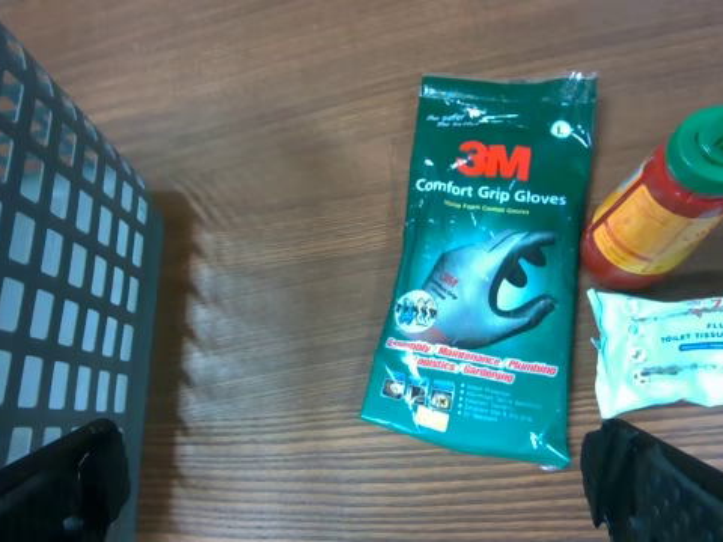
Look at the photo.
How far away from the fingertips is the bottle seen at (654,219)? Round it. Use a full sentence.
The separation between the fingertips and the bottle measures 0.23 m.
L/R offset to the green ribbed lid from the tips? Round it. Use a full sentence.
Measured left/right from the fingertips, the green ribbed lid sits 0.16 m to the right.
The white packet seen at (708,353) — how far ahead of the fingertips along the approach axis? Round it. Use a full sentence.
Looking down the gripper's axis, the fingertips are behind the white packet seen at (708,353) by 0.17 m.
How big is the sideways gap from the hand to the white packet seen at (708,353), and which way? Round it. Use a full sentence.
The lateral shift required before the jaws line up with the white packet seen at (708,353) is 0.21 m to the right.
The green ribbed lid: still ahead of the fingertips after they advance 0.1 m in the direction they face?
Yes
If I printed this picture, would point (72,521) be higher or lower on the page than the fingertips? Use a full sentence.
In the picture, point (72,521) appears lower than the fingertips.
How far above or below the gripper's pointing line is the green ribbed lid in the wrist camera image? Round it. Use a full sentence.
The tool-frame vertical offset from the gripper line to the green ribbed lid comes out to 0.03 m up.
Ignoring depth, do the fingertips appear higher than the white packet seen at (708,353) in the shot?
No.
